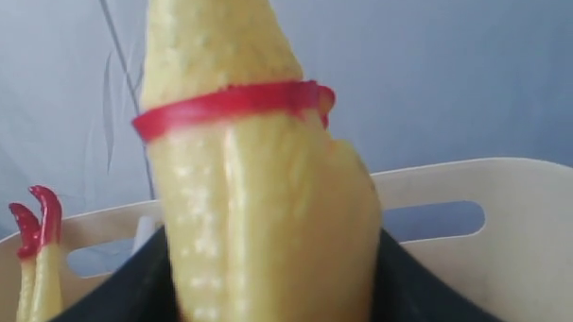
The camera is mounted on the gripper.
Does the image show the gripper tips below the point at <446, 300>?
no
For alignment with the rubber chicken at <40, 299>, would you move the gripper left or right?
left
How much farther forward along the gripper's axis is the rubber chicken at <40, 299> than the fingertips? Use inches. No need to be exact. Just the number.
5
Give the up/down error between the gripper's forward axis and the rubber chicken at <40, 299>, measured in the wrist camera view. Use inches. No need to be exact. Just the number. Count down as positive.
5
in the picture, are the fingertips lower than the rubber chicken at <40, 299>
no
